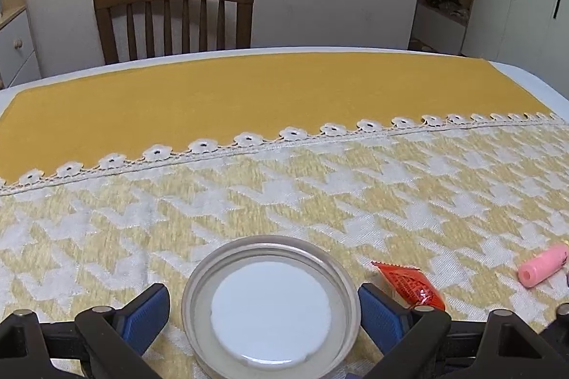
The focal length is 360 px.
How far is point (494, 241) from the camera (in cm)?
20.7
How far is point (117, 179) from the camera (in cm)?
23.7
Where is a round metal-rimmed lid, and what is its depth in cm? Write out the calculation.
Pixel: (270, 311)
Edges: (181, 312), (360, 312)
Size in pixels = 360 - 181 = 179 px
True size ≈ 6.9 cm
Depth = focal length · true size / size in pixels = 360 · 6.9 / 179 = 13.9 cm
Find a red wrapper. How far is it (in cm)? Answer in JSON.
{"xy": [407, 280], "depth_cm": 16.4}
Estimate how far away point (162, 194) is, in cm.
22.8
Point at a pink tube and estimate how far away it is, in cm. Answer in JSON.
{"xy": [544, 265], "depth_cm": 17.5}
